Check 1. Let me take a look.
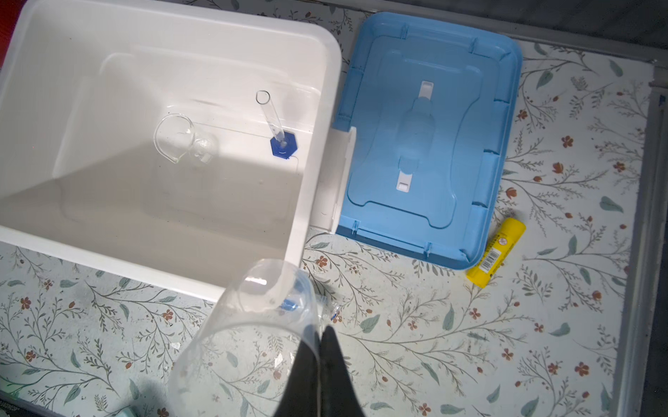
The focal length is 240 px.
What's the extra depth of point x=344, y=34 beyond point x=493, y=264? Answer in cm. 5.9
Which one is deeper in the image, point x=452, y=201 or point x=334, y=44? point x=452, y=201
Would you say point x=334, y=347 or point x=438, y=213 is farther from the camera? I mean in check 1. point x=438, y=213
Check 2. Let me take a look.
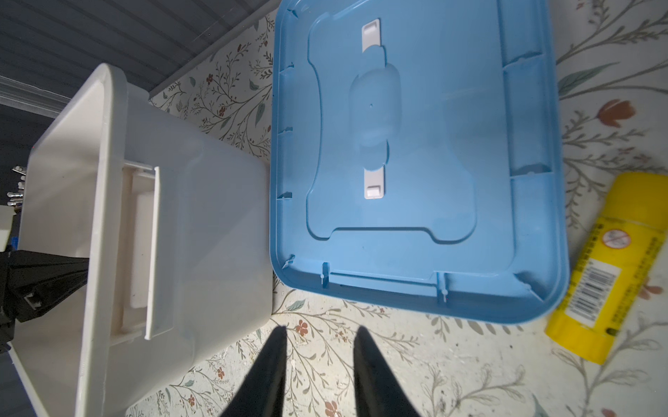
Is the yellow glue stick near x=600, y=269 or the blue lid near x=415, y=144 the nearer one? yellow glue stick
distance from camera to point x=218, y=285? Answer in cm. 20.8
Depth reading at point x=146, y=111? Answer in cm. 16.5
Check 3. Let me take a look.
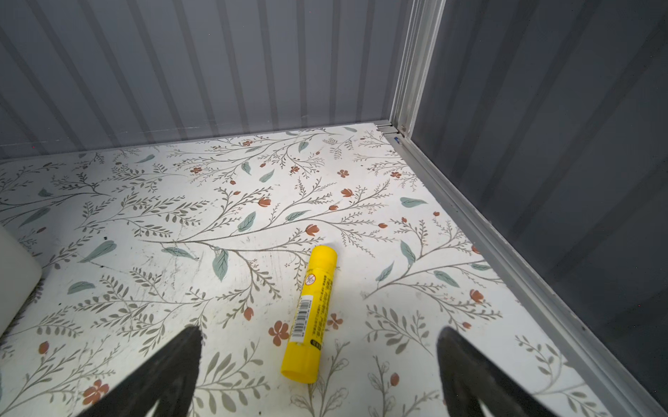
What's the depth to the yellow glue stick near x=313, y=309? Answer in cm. 18.0
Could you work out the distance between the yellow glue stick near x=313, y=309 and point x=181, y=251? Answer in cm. 15.4
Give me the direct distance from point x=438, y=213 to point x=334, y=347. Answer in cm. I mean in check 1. 31.6
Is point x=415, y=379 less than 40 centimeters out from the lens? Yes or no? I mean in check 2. yes
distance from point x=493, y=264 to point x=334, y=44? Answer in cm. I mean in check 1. 31.7
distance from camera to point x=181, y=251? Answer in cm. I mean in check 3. 23.6
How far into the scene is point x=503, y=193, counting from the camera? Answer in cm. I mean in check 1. 36.2
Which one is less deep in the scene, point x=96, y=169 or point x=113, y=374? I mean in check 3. point x=113, y=374
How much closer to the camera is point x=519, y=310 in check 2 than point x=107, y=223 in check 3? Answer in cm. 9.1
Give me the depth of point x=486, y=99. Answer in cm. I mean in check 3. 32.1
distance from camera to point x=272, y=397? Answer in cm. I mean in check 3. 16.2
